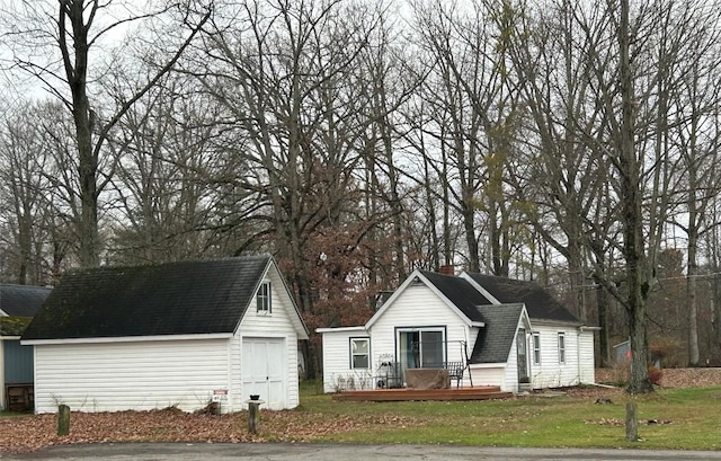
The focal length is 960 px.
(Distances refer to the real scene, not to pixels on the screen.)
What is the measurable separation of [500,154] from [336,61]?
11689 mm

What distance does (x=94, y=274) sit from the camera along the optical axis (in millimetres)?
30500

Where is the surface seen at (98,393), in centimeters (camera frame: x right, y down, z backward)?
(-744, 464, -2727)

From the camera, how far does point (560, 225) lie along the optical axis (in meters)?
30.6

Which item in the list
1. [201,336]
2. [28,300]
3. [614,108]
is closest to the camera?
[201,336]

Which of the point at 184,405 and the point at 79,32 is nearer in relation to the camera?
the point at 184,405

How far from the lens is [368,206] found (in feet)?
171

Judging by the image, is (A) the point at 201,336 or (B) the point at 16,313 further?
(B) the point at 16,313

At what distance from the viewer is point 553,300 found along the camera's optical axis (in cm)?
4469

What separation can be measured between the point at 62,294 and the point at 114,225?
28720 mm

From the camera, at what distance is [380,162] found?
51188mm

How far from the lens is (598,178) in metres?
32.5

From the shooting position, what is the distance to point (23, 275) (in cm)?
5672

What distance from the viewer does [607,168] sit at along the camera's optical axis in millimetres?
31094

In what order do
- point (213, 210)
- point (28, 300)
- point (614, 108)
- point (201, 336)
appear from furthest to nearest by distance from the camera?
point (213, 210)
point (28, 300)
point (614, 108)
point (201, 336)

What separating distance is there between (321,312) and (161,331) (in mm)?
21189

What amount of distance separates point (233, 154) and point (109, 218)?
15.5 m

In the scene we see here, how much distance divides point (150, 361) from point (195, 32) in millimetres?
14035

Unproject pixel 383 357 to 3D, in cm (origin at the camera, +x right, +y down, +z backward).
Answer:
(89, 489, -3688)

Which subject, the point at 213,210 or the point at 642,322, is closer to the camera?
the point at 642,322

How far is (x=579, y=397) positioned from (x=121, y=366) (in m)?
15.5

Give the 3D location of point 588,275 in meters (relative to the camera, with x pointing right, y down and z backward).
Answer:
(7.28, 1.44, -30.61)

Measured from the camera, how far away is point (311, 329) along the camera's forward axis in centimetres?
4731
